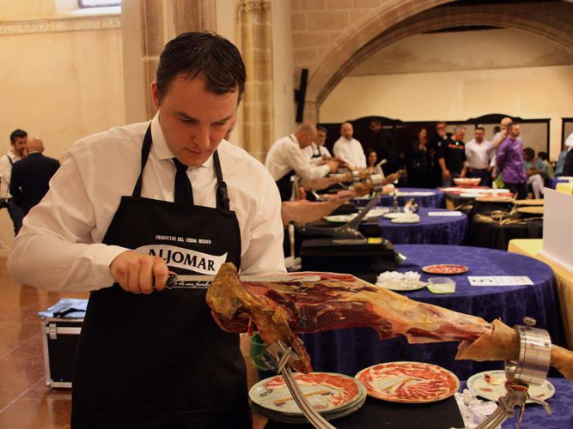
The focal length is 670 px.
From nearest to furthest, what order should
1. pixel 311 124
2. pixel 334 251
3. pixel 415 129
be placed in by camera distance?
pixel 334 251 → pixel 311 124 → pixel 415 129

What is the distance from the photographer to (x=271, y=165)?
6661 mm

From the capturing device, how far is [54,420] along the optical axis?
12.0ft

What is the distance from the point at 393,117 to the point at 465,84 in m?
2.07

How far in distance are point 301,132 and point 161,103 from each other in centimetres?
523

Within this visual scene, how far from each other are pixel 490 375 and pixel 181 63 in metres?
1.26

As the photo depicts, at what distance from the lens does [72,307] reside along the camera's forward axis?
14.0 ft

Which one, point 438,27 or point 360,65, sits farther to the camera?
point 360,65

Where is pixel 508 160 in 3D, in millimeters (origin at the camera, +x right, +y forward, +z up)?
(3364, 10174, 828)

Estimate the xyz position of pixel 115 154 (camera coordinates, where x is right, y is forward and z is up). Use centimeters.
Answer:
(-42, 167, 15)

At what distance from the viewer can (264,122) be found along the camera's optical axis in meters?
9.23

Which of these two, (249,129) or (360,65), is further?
(360,65)

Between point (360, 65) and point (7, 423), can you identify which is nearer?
point (7, 423)

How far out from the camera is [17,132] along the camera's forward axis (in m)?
8.43

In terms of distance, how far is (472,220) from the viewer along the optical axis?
256 inches

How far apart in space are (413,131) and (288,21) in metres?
6.70

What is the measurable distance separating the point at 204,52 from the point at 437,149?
12.8m

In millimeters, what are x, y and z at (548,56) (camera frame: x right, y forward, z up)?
(6747, 17237, 4082)

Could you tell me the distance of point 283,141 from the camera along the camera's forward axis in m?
6.56

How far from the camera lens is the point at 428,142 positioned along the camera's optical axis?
16431mm

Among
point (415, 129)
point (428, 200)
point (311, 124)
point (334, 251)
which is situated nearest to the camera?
point (334, 251)

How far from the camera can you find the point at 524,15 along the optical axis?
1402cm

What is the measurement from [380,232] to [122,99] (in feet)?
19.3
